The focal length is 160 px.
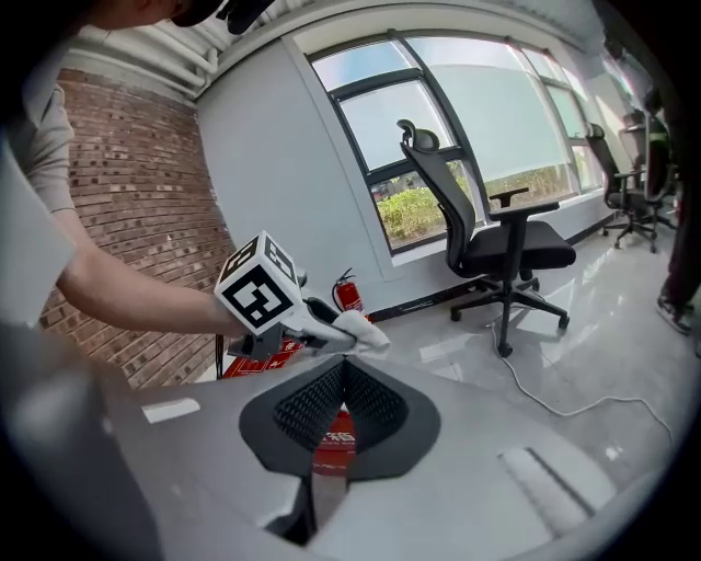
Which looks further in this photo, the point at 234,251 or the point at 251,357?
the point at 234,251

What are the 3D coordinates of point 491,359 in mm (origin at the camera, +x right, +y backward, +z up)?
(656, -565, -381)

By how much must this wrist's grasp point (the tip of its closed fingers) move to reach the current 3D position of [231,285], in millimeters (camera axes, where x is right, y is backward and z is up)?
(-100, -30, 44)

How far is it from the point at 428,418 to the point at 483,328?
3.400 feet

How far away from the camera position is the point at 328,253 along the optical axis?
45.27 inches

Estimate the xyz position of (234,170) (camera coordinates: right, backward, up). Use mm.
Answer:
(-884, -1033, 836)

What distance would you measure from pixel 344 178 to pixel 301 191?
0.30m

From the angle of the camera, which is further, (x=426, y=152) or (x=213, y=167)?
(x=213, y=167)

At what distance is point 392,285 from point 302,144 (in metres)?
1.17

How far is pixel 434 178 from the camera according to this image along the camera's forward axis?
23.00 inches

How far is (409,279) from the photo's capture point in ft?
3.67

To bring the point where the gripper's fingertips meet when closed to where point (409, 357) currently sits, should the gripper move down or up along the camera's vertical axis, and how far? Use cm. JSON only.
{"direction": "down", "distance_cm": 39.1}

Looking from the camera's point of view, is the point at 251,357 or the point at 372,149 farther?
the point at 372,149

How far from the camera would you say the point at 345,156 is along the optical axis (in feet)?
3.06

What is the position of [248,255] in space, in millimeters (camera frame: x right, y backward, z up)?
(-96, -147, 20)

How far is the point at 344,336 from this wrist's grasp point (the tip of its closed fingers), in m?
0.12

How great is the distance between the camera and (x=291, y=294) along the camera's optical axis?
15.4 centimetres

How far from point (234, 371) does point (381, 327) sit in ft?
3.37

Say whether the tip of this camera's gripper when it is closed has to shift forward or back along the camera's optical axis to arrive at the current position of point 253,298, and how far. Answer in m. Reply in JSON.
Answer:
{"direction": "forward", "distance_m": 0.039}

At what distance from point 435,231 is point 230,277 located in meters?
1.53

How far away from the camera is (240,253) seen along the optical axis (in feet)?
0.55

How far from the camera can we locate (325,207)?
41.57 inches

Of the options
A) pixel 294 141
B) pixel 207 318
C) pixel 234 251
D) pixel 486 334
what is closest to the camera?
pixel 207 318

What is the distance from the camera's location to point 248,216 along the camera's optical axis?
1141mm

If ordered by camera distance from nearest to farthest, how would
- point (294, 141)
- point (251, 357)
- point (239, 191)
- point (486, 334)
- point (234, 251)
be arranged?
point (251, 357) < point (486, 334) < point (294, 141) < point (239, 191) < point (234, 251)

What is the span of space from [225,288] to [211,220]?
1.38m

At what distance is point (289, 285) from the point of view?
15.7 centimetres
